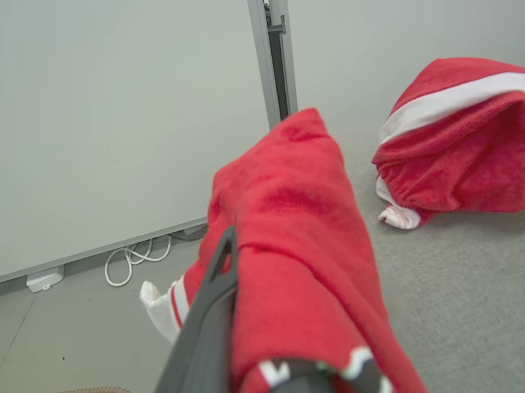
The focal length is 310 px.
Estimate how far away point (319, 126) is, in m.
0.120
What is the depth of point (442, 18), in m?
0.657
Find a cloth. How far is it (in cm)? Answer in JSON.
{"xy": [493, 148], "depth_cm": 21.6}
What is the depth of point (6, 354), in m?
0.719
